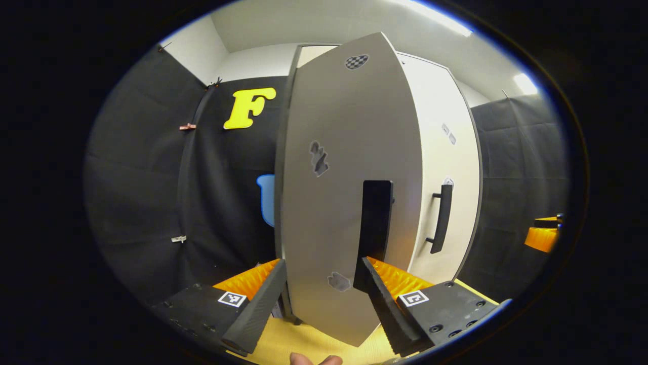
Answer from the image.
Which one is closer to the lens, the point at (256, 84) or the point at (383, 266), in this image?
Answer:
Should be the point at (383, 266).
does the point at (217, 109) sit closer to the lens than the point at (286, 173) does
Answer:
No
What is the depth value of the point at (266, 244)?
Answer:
76.5 cm.
